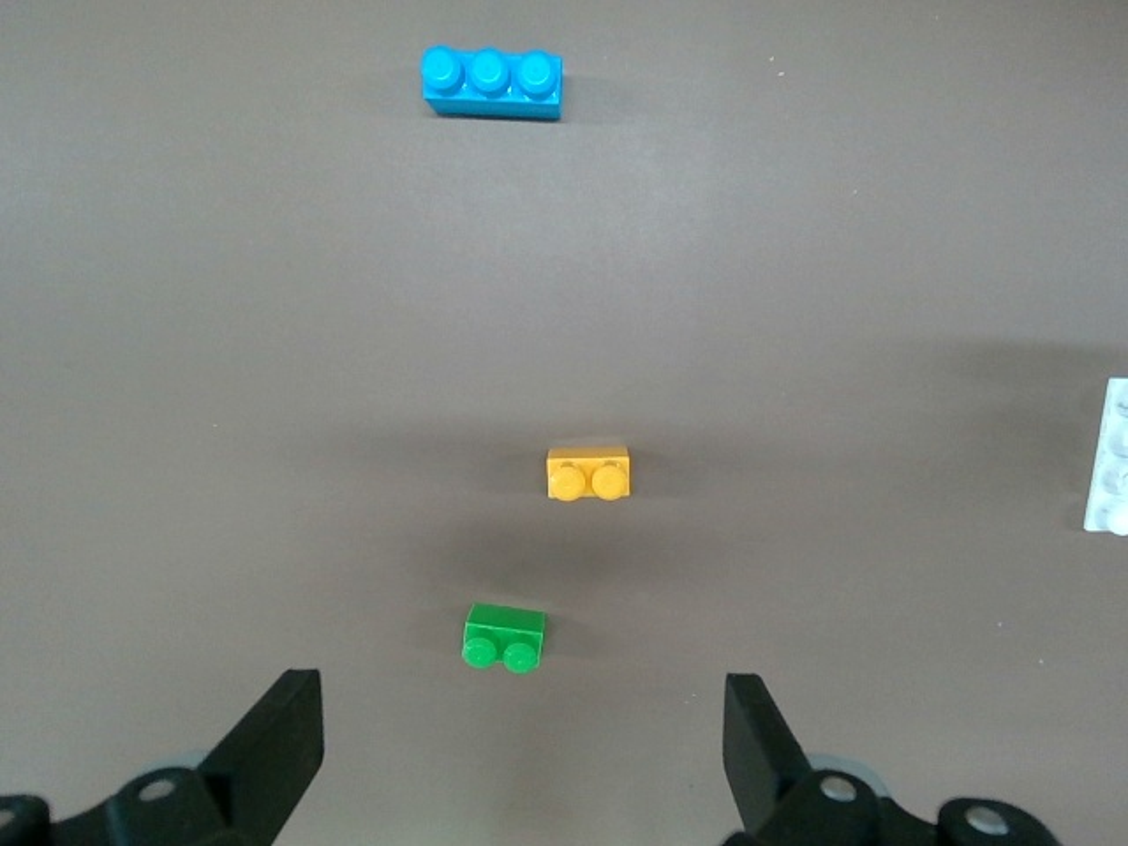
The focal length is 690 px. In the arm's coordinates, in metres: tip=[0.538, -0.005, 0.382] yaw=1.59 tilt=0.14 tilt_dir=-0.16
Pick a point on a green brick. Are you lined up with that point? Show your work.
Green brick: pixel (499, 633)
Spot straight below the gripper: (567, 401)
Gap right in the image ~ -0.056 m
Gap up in the image ~ -0.175 m
Image right, in the arm's axes = (cos(yaw), sin(yaw)) = (cos(1.59), sin(1.59)) = (-0.019, 1.000)
Image up, in the arm's axes = (-sin(yaw), cos(yaw)) = (-1.000, -0.019)
Move = gap right * image right + gap up * image up = -0.056 * (-0.019, 1.000) + (-0.175) * (-1.000, -0.019) = (0.176, -0.053) m
Goal = tip + move = (0.538, -0.005) + (0.176, -0.053) = (0.714, -0.058) m
Distance to move = sqrt(0.176**2 + (-0.053)**2) = 0.184 m
Lined up (within 0.02 m)? 0.184 >= 0.02, so no
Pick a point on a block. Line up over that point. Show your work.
Block: pixel (487, 83)
Spot straight below the gripper: (567, 401)
Gap right in the image ~ -0.048 m
Gap up in the image ~ 0.225 m
Image right, in the arm's axes = (cos(yaw), sin(yaw)) = (cos(1.59), sin(1.59)) = (-0.019, 1.000)
Image up, in the arm's axes = (-sin(yaw), cos(yaw)) = (-1.000, -0.019)
Move = gap right * image right + gap up * image up = -0.048 * (-0.019, 1.000) + 0.225 * (-1.000, -0.019) = (-0.224, -0.052) m
Goal = tip + move = (0.538, -0.005) + (-0.224, -0.052) = (0.314, -0.057) m
Distance to move = sqrt((-0.224)**2 + (-0.052)**2) = 0.230 m
Lined up already (within 0.02 m)? 0.230 >= 0.02, so no
